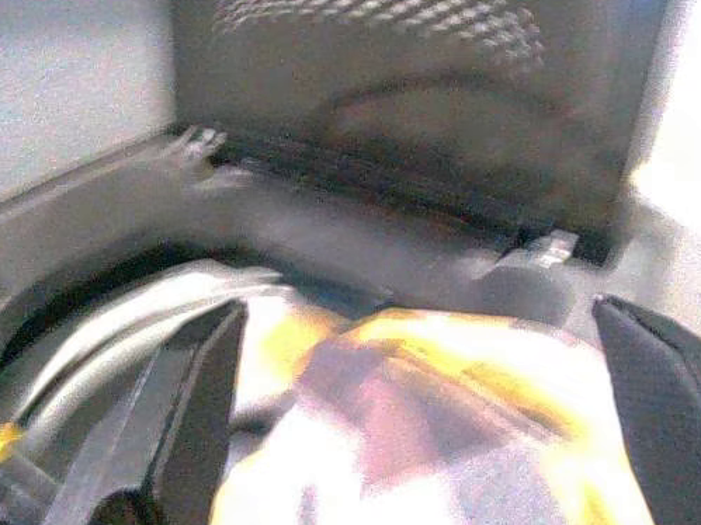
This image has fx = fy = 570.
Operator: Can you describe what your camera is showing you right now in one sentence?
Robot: A blurry close-up shows my dark gripper fingers on either side of a brightly lit, multicoloured item, with a grey appliance-like object and an upright panel with rows of small holes behind it.
Operator: Looking at this photo, what's the depth of point (465, 226)? Answer in centimetres.
Robot: 43.3
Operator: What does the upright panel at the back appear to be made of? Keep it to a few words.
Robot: Dark plastic, it seems
Operator: How much distance separates the camera from the point seen at (24, 68)? Answer in centimetres.
Robot: 57.2
Operator: Camera distance of the point seen at (66, 228)? Answer in centimetres.
Robot: 53.5
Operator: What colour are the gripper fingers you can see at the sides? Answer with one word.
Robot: Black
Operator: Can you measure the point seen at (24, 68) to the tinted lid seen at (388, 68)? Answer in centimetres.
Robot: 38.5
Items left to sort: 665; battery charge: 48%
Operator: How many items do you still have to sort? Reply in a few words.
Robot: 665 items
